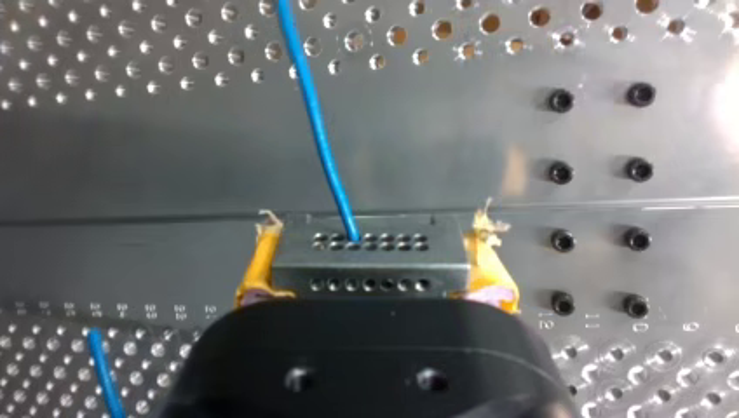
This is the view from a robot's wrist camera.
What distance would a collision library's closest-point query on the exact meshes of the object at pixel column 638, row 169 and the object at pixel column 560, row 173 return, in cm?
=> 2 cm
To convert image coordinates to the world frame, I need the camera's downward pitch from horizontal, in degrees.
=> 69 deg
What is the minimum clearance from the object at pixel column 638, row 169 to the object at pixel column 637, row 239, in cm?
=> 2 cm
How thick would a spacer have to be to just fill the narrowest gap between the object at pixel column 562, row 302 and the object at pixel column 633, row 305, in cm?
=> 2 cm
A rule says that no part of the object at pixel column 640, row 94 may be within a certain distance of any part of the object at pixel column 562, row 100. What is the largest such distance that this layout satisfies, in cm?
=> 2 cm
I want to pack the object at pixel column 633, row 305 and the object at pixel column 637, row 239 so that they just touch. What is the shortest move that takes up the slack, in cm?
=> 2 cm
